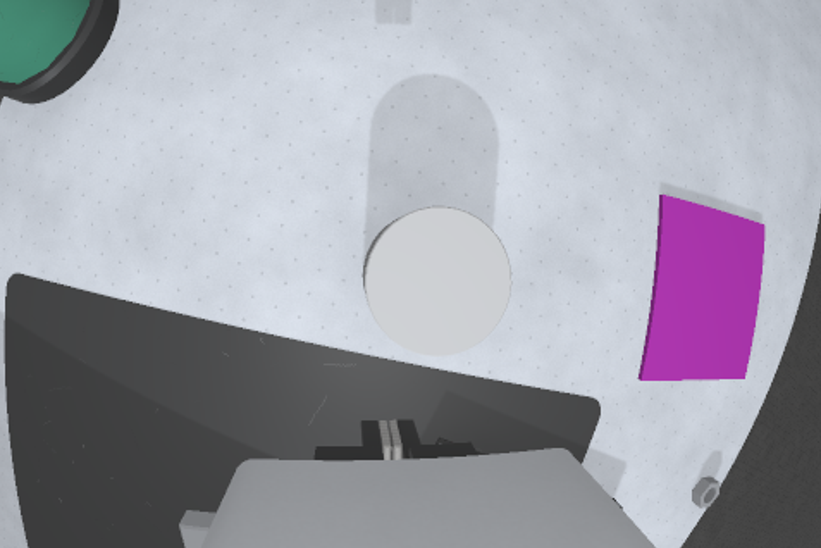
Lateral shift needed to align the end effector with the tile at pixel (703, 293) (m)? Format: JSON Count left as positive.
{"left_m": -0.189}
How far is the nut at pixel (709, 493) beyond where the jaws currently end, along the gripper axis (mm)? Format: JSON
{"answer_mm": 68}
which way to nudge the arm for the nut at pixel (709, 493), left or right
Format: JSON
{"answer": "right"}
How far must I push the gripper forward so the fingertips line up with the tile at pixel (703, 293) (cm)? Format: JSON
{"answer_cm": 7.4}
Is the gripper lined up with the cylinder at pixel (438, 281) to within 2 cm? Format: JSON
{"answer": false}
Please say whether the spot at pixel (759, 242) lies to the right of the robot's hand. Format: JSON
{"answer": true}
